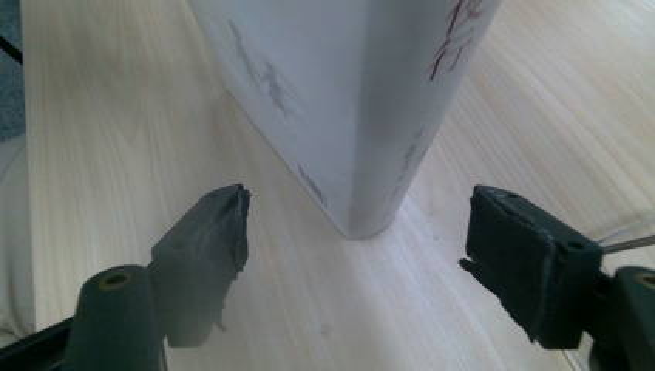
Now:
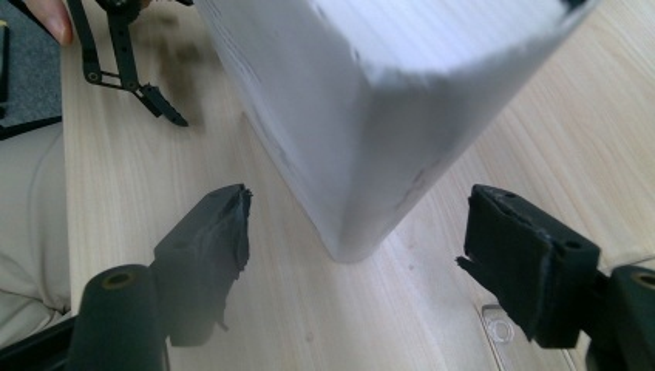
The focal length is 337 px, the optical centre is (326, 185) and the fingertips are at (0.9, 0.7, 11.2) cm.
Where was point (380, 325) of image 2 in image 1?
[409, 307]
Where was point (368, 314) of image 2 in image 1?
[392, 295]
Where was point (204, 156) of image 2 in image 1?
[187, 139]
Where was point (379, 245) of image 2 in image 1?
[394, 216]
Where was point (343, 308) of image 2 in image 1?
[362, 291]
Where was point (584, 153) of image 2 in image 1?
[608, 97]
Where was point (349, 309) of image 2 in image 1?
[370, 292]
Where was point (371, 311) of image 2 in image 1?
[396, 291]
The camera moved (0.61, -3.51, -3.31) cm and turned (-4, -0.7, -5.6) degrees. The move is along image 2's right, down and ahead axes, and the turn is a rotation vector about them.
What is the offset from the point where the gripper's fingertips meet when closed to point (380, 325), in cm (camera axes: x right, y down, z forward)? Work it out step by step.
In image 1: (409, 307)
Lens distortion: small
Without the rotation = (409, 307) rotated by (4, 0.7, 5.6) degrees = (400, 289)
Disparity in y = 289 − 325 = -36 px
Pixels from centre = 289 − 185 = 104 px
Depth = (focal length × move down − pixels from centre × move ahead) / disparity = (337 × (-3.51) − 104 × (-3.31)) / (-36) = (-1182.87 − (-344.24)) / (-36) = -838.63 / (-36) = 23.3 cm
Right of the camera = (x − centre x) × depth / focal length = (380 − 326) × 23.3 / 337 = 3.7 cm
Down from the camera = (y − centre y) × depth / focal length = (325 − 185) × 23.3 / 337 = 9.7 cm
From the fingertips = (right, down, depth) − fingertips = (3.7, 9.7, 23.3) − (0.9, 0.7, 11.2) = (2.8, 9.0, 12.1) cm
Between the fingers? no
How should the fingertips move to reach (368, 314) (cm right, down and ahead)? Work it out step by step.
In image 1: (392, 295)
Lens distortion: small
Without the rotation = (392, 295) rotated by (4, 0.7, 5.6) degrees = (385, 276)
Disparity in y = 276 − 314 = -38 px
Pixels from centre = 276 − 185 = 91 px
Depth = (focal length × move down − pixels from centre × move ahead) / disparity = (337 × (-3.51) − 91 × (-3.31)) / (-38) = (-1182.87 − (-301.21)) / (-38) = -881.66 / (-38) = 23.2 cm
Right of the camera = (x − centre x) × depth / focal length = (368 − 326) × 23.2 / 337 = 2.9 cm
Down from the camera = (y − centre y) × depth / focal length = (314 − 185) × 23.2 / 337 = 8.9 cm
From the fingertips = (right, down, depth) − fingertips = (2.9, 8.9, 23.2) − (0.9, 0.7, 11.2) = (2.0, 8.2, 12.0) cm
Between the fingers? no
